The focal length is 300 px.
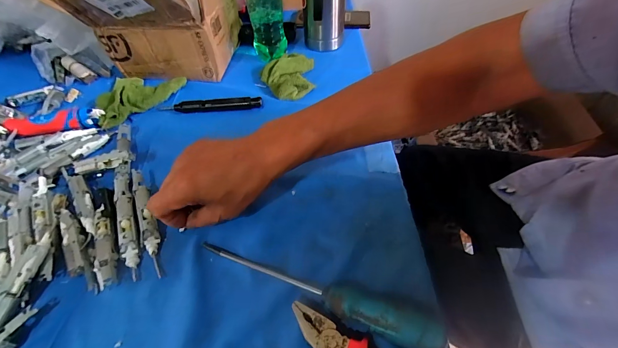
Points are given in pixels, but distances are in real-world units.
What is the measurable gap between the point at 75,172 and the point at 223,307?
27.7 cm

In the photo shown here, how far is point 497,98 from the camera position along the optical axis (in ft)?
0.92

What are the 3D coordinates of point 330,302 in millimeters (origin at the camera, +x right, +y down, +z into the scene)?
(19, 117, 269)

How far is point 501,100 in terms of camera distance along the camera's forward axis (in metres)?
0.28

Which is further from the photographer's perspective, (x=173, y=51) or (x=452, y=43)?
(x=173, y=51)

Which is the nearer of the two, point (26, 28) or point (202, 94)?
point (202, 94)

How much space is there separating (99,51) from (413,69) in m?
0.54

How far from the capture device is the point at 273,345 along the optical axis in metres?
0.27

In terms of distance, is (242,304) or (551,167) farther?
(551,167)

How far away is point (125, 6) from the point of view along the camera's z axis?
0.41 metres

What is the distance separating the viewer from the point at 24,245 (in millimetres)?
317

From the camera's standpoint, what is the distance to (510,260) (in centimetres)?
39.4

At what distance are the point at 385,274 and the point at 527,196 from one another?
12.12 inches

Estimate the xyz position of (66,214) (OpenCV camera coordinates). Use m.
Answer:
(-0.282, 0.047, 0.345)

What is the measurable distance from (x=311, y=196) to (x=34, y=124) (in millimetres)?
426

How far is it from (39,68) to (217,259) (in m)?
0.56

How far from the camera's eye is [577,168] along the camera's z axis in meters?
0.44

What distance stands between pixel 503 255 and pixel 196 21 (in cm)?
55.6

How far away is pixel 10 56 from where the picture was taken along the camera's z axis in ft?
1.95

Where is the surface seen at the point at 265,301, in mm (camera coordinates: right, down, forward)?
(-42, 123, 285)

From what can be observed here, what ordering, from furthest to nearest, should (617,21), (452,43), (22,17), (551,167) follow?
(22,17) → (551,167) → (452,43) → (617,21)

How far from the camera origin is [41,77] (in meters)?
0.55

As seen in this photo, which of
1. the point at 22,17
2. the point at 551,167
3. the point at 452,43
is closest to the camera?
the point at 452,43
